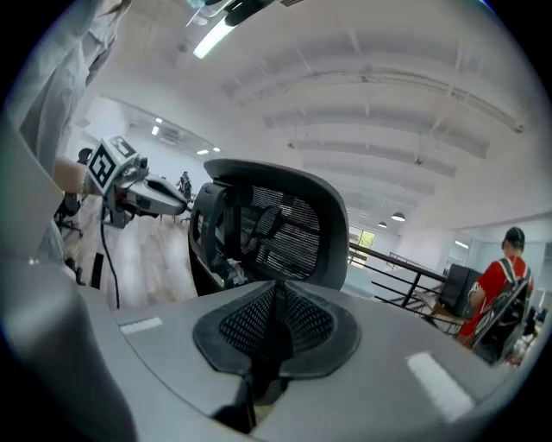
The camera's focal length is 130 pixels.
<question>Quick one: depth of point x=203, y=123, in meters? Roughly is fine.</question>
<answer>The distance between the lens and point x=203, y=123 is 2.76 m.</answer>
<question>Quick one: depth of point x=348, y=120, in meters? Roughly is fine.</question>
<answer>The distance between the lens and point x=348, y=120 is 2.41 m.</answer>
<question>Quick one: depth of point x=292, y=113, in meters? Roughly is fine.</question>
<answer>The distance between the lens and point x=292, y=113 is 2.80 m.</answer>
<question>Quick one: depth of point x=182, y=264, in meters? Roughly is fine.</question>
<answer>The distance between the lens and point x=182, y=264 is 1.57 m.</answer>
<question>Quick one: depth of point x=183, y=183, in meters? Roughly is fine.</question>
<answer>The distance between the lens and point x=183, y=183 is 3.53 m.</answer>
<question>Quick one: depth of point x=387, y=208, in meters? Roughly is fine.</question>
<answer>The distance between the lens and point x=387, y=208 is 4.75 m.</answer>
